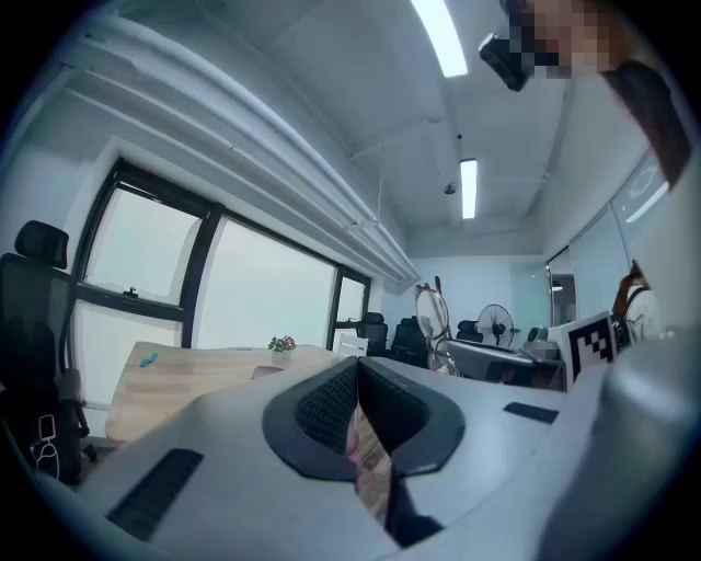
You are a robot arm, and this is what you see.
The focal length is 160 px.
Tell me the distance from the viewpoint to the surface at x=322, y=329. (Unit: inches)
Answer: 86.4 inches
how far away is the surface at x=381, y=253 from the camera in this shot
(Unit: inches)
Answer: 92.9 inches
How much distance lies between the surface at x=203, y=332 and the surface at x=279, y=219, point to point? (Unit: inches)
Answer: 45.2 inches
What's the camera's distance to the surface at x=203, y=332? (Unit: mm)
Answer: 1044 millimetres
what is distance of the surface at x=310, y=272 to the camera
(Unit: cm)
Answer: 203.1 centimetres
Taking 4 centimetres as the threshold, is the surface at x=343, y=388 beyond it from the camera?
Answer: Yes
